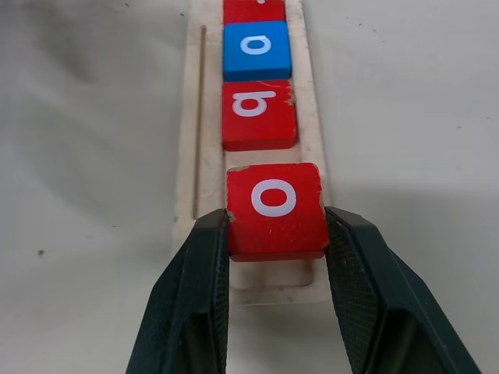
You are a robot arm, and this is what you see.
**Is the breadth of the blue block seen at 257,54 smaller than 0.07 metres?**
Yes

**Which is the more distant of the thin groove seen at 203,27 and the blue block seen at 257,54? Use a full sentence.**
From the camera's viewpoint, the farther of the thin groove seen at 203,27 and the blue block seen at 257,54 is the thin groove.

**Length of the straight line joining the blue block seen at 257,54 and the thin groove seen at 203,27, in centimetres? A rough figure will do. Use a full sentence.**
The blue block seen at 257,54 and the thin groove seen at 203,27 sit about 4 centimetres from each other.

